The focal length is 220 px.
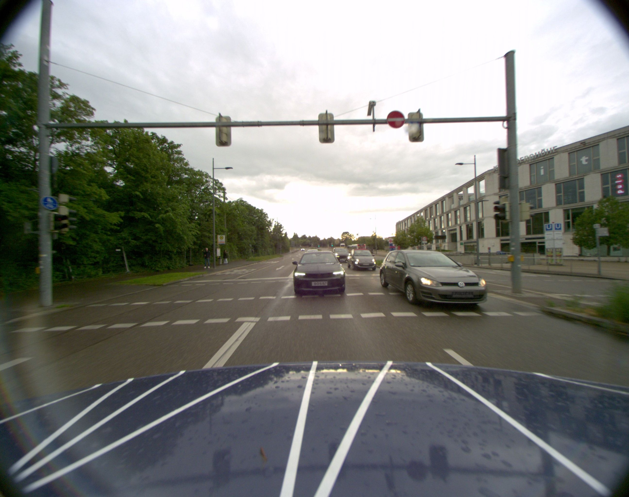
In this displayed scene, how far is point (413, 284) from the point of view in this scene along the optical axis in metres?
5.91

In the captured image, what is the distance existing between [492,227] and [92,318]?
5162 cm

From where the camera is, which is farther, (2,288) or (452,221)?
(452,221)

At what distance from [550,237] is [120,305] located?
3043cm

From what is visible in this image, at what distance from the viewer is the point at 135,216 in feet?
50.1

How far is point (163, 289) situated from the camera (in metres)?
10.7

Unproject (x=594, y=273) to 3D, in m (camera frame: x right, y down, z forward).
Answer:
(17.80, 1.42, 14.09)

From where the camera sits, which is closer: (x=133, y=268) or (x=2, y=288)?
(x=2, y=288)

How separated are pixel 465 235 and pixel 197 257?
52.3m

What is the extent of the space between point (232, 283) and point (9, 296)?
8.42 meters

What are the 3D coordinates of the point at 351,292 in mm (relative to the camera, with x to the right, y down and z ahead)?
(1297, 1503, 7993)

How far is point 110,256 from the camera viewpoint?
14687 mm

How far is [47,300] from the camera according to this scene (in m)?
6.95

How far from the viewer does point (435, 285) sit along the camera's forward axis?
5564 millimetres

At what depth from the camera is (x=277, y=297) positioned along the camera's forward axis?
7.75m

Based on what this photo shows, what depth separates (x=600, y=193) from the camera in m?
28.9

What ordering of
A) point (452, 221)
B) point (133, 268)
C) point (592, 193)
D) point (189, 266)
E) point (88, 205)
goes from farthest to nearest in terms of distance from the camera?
point (452, 221)
point (592, 193)
point (189, 266)
point (133, 268)
point (88, 205)

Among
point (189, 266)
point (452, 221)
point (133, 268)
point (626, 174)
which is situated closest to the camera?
point (133, 268)

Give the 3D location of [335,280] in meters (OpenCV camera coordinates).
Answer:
(0.72, 1.07, 8.08)

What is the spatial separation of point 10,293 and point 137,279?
4739 mm

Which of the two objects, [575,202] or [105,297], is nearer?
[105,297]

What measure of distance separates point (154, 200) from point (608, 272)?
31109mm

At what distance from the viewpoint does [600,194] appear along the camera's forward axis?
94.7 feet
